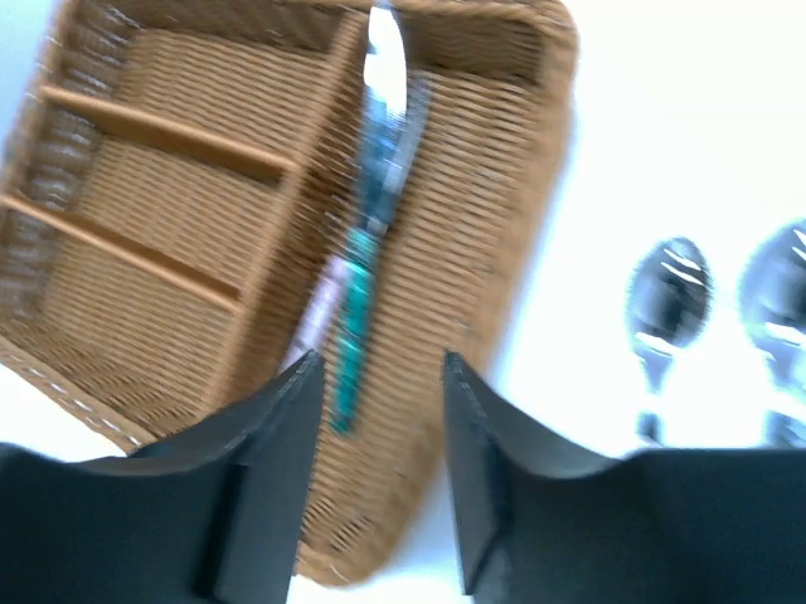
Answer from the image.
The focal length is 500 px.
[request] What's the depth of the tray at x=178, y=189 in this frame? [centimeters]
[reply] The camera sees the tray at x=178, y=189 at a depth of 36 centimeters.
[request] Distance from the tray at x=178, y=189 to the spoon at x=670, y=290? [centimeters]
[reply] The tray at x=178, y=189 lies at a distance from the spoon at x=670, y=290 of about 33 centimeters.
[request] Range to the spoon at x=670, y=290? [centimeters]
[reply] Measured from the camera, the spoon at x=670, y=290 is 22 centimeters away.
